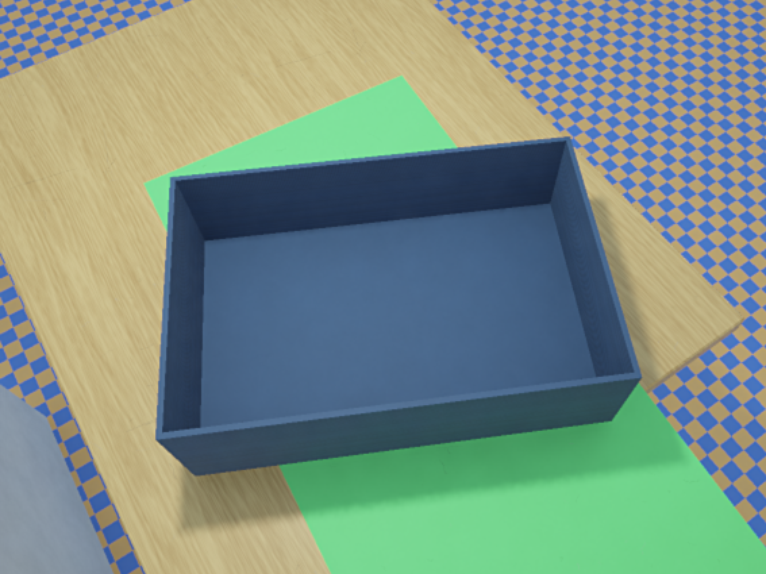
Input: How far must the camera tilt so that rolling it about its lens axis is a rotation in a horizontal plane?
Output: 29 degrees
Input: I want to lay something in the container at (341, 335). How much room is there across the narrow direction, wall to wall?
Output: 23.5 cm
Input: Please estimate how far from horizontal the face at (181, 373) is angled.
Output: 90 degrees
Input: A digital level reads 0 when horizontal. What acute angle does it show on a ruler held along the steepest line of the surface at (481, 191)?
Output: 90 degrees
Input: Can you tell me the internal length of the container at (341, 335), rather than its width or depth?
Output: 36.2 cm
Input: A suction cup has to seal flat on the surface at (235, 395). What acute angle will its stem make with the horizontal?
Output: 90 degrees
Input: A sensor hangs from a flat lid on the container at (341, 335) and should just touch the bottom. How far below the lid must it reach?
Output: 10.3 cm
